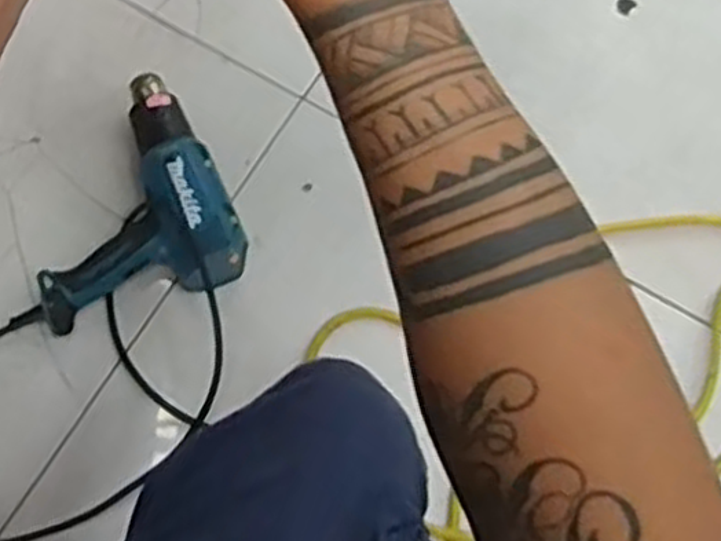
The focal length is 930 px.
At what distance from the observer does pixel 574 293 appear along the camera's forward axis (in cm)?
27.3

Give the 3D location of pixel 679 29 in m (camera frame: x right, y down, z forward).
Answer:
(0.358, -0.280, 1.109)

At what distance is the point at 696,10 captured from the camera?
1122mm

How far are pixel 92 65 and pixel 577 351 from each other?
834mm

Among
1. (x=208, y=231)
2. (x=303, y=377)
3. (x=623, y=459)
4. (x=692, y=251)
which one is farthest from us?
(x=692, y=251)

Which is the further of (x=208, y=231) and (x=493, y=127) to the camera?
(x=208, y=231)

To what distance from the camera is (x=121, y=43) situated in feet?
3.254

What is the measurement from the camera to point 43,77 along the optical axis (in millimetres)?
966

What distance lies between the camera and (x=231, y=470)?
615 millimetres

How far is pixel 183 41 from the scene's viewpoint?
39.72 inches

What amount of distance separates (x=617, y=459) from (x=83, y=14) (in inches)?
34.43

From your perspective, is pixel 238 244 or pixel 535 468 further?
pixel 238 244

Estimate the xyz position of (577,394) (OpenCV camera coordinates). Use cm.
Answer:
(5.4, 3.0, 26.3)

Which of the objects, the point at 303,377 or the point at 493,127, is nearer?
the point at 493,127

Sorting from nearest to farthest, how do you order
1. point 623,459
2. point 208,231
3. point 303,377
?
point 623,459
point 303,377
point 208,231

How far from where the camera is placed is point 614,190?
1.013m

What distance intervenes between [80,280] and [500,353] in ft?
2.225

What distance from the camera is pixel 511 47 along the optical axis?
3.518ft

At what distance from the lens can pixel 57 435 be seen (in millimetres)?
862

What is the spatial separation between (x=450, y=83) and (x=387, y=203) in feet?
0.135

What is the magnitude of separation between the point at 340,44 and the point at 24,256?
2.324ft

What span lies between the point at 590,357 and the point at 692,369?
2.414 feet

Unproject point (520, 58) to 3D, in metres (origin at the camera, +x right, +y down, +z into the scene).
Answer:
(0.178, -0.242, 1.069)
